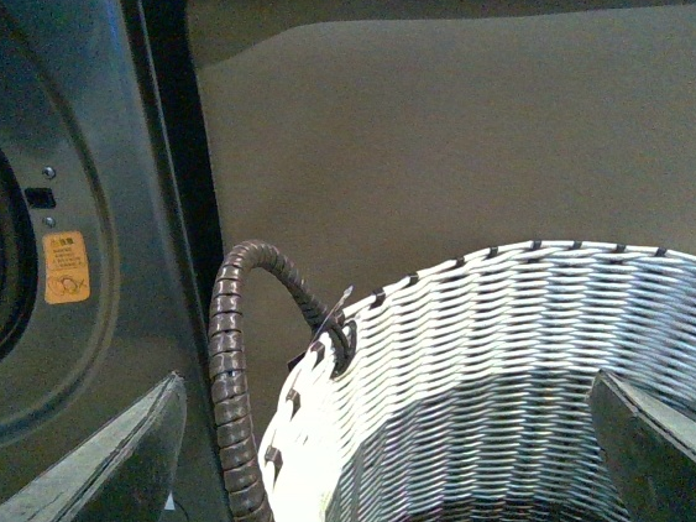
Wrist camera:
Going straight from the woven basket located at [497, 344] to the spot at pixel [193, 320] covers 24.6 centimetres.
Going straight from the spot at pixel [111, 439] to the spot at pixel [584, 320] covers 39.5 centimetres.
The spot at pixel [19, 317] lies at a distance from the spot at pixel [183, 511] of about 26.4 centimetres.
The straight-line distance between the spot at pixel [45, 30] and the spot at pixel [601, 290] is 42.0 centimetres.
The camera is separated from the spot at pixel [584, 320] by 39.8 centimetres.
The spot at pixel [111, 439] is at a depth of 7.5 centimetres.
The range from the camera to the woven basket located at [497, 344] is 39.2 centimetres.
